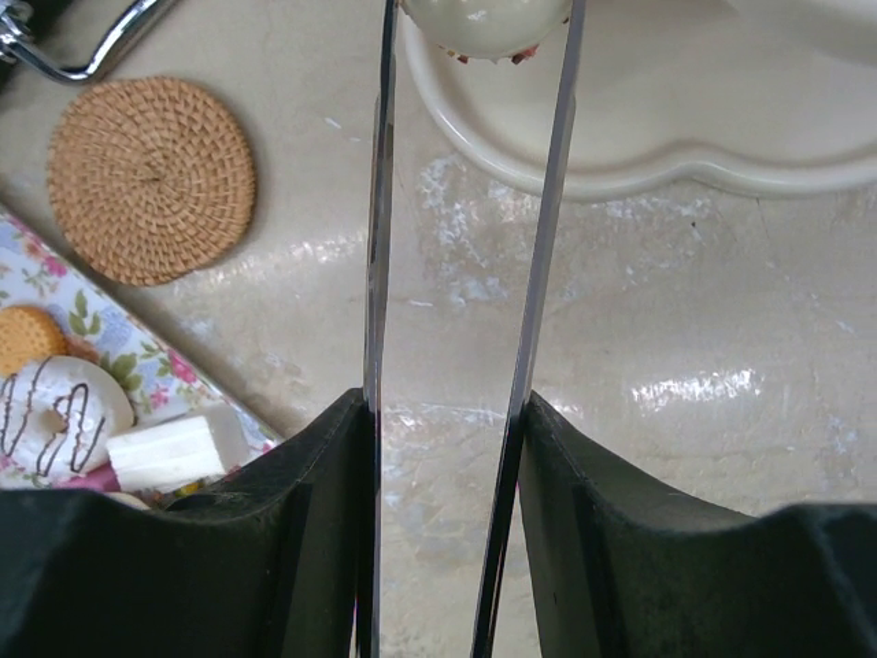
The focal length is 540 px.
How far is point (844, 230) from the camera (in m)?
0.235
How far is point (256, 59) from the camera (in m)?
0.266
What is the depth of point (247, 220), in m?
0.273
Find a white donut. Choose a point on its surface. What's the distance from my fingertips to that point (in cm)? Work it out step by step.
Where the fingertips would meet: at (444, 402), depth ≈ 14.9 cm
White donut: at (62, 405), depth ≈ 28.3 cm
Forward = object depth - fingertip depth = 28.3 - 14.9 = 13.4 cm
Right of the fingertips ≈ -20.4 cm
Down from the fingertips ≈ 1.8 cm
Distance = sqrt(forward^2 + right^2 + down^2) = sqrt(13.4^2 + (-20.4)^2 + 1.8^2) = 24.5 cm
